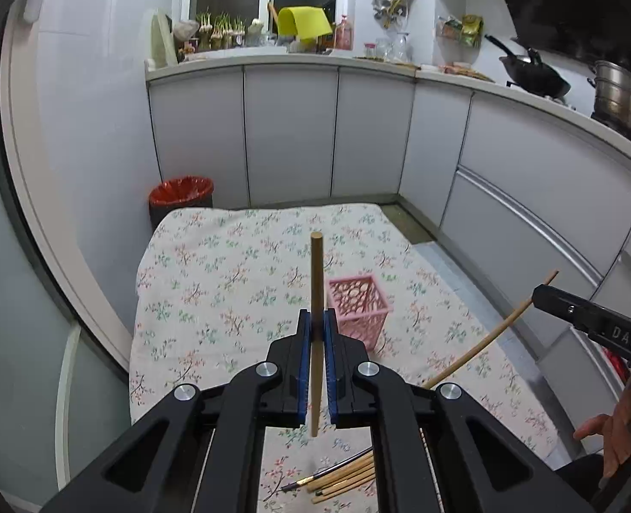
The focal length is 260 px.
Looking at this photo, what's the depth of the surface at (499, 151)?
A: 69.8cm
B: 42.9cm
C: 113.8cm

A: 69.8cm

What depth does the camera see the surface at (211, 159) at?
A: 101.2cm
B: 51.2cm

A: 101.2cm

Guess how far the surface at (379, 151) is from the lens.
A: 247.6cm
B: 506.6cm
C: 1036.7cm
D: 121.0cm

D: 121.0cm

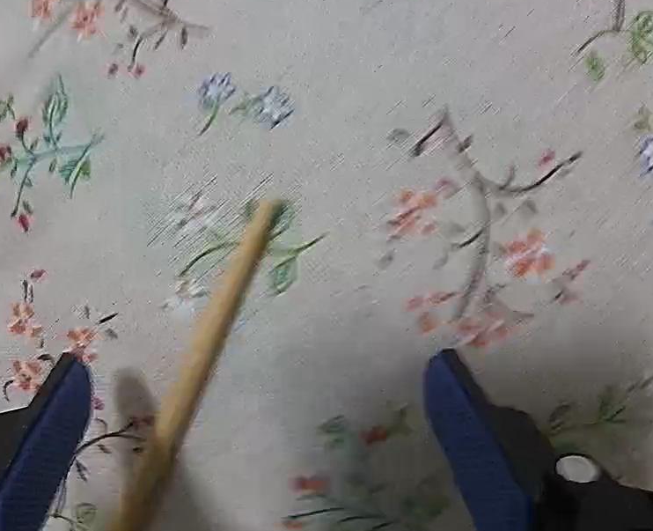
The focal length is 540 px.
Looking at this photo, what's the depth of the surface at (403, 82)?
A: 12.6cm
B: 23.0cm
C: 3.8cm
D: 6.9cm

A: 12.6cm

What depth does the camera see the surface at (205, 246) at?
A: 24.7cm
B: 6.7cm
C: 12.9cm
D: 3.5cm

C: 12.9cm

Guess how far the surface at (429, 418) is from the lens.
A: 25.6cm
B: 11.5cm
C: 17.2cm

B: 11.5cm

